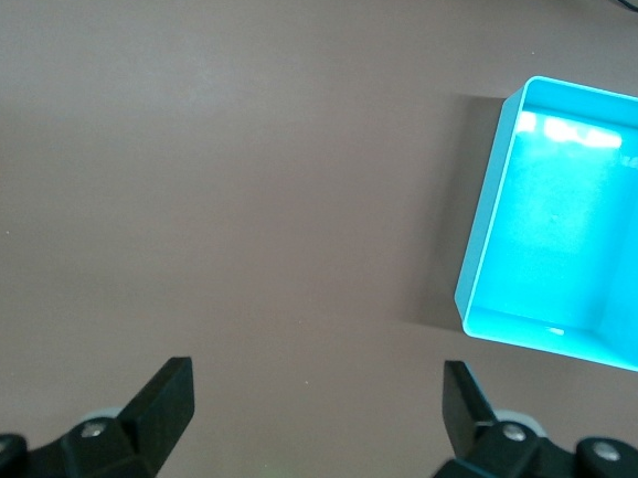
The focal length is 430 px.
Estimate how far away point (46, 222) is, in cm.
63.0
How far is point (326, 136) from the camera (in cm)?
60.5
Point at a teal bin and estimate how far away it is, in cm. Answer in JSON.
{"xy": [567, 213], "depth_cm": 60.5}
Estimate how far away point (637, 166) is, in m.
0.594
